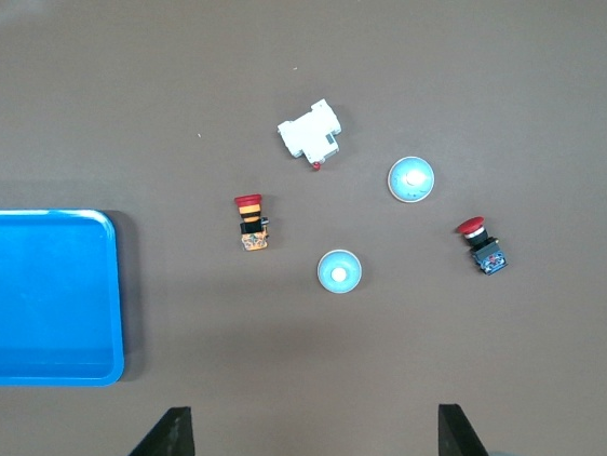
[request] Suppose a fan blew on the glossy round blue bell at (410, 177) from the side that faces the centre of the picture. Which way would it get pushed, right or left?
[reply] right
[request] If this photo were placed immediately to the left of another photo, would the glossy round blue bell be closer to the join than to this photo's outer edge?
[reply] yes
